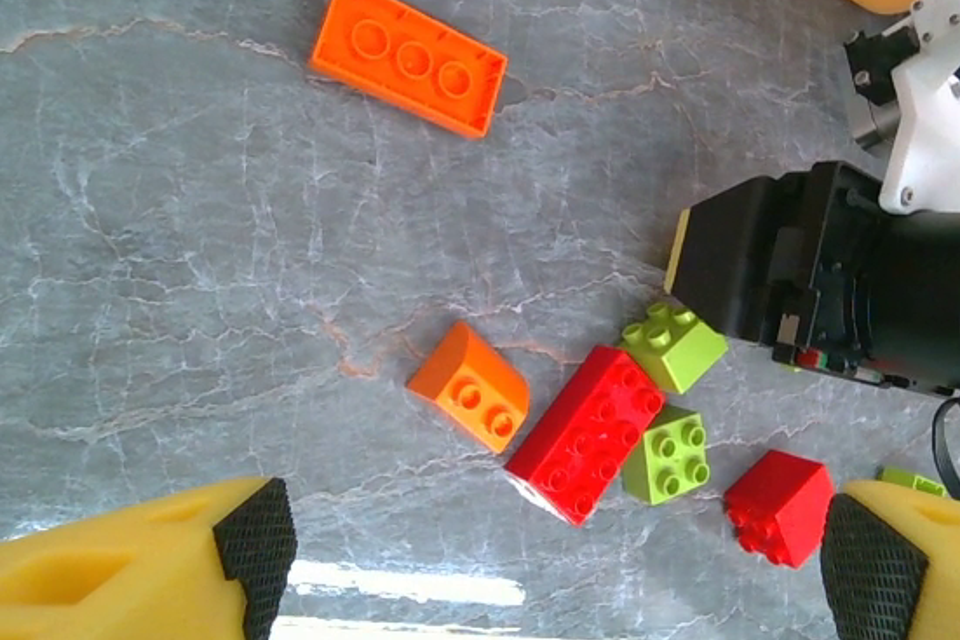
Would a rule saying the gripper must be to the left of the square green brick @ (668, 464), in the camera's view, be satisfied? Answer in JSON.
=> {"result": "yes"}
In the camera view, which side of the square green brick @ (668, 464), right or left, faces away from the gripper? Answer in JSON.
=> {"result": "right"}
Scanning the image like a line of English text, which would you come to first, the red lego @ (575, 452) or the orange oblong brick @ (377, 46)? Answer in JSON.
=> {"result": "the orange oblong brick"}
